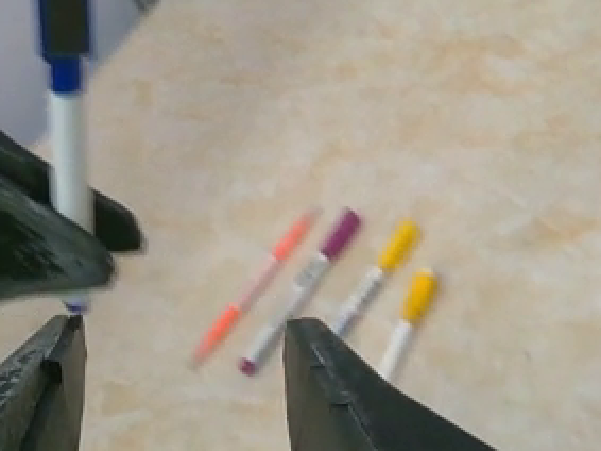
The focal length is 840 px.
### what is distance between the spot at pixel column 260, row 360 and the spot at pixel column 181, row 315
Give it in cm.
8.8

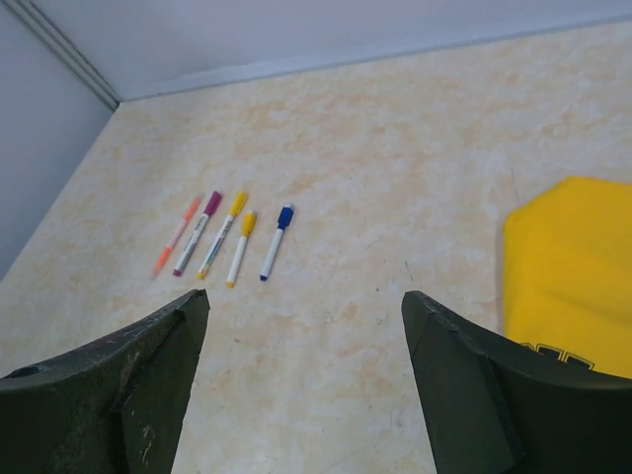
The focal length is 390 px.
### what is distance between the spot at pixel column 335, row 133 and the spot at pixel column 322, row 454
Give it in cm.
41.8

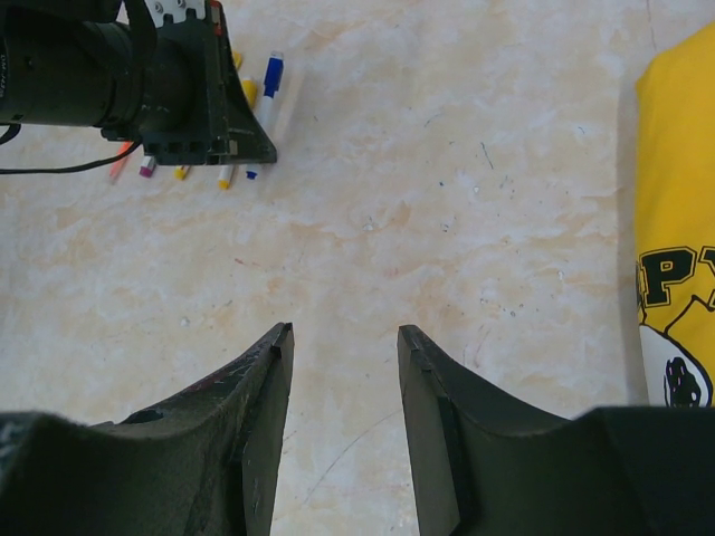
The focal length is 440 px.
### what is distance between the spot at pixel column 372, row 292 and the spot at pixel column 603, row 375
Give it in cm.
15.6

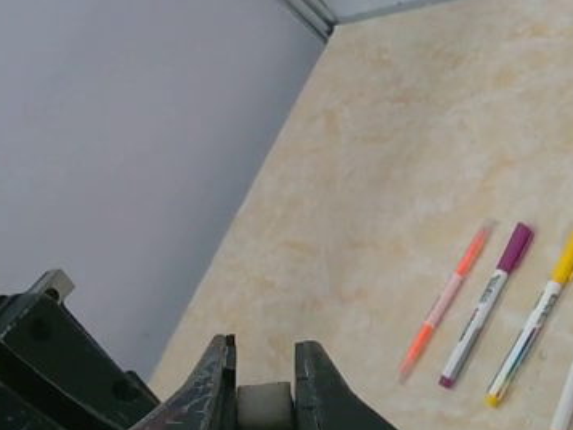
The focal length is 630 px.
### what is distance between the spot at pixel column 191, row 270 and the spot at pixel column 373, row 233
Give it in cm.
33.8

